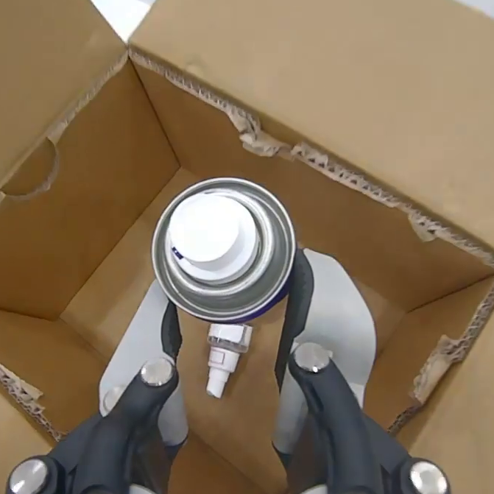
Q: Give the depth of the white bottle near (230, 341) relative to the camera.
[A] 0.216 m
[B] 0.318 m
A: B
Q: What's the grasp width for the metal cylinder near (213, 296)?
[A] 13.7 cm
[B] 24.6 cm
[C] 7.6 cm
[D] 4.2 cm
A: D
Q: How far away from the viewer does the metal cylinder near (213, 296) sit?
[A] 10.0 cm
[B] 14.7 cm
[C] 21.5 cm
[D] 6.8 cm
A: A
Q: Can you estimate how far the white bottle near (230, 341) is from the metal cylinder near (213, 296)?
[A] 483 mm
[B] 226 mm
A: B
